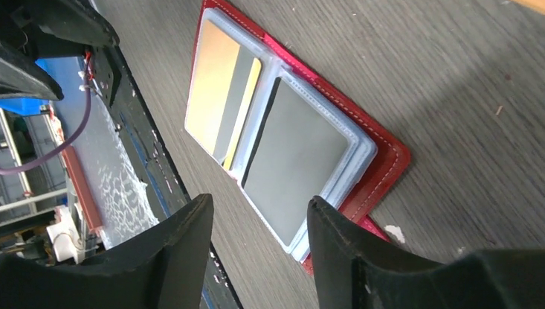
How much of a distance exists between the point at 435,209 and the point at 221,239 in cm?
19.7

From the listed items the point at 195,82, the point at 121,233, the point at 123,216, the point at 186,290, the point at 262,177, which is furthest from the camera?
the point at 121,233

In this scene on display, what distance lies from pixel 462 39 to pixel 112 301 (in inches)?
4.87

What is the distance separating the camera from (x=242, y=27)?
0.185 meters

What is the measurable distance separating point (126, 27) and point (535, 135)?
0.348 m

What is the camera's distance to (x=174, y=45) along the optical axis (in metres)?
0.259

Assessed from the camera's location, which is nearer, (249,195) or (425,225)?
(425,225)

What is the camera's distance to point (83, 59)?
1.486ft

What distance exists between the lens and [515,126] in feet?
0.342

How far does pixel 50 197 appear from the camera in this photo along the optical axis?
3258mm

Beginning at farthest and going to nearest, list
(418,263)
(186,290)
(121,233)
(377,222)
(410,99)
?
(121,233) → (377,222) → (410,99) → (186,290) → (418,263)

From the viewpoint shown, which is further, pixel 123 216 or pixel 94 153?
pixel 94 153

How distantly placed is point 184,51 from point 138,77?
0.365 feet

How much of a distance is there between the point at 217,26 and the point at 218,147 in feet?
0.261

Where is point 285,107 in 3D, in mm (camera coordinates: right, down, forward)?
(7, -24, 166)

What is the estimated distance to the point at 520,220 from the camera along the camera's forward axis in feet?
0.359

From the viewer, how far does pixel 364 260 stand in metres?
0.072

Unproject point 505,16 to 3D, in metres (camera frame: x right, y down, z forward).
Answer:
(0.071, -0.042, 0.099)

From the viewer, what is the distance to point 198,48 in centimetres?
20.9

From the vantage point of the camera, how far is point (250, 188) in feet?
0.680

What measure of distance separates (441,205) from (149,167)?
0.324 m

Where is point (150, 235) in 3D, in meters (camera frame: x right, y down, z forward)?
(-0.036, 0.024, 0.093)

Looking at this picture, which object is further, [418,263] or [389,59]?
[389,59]
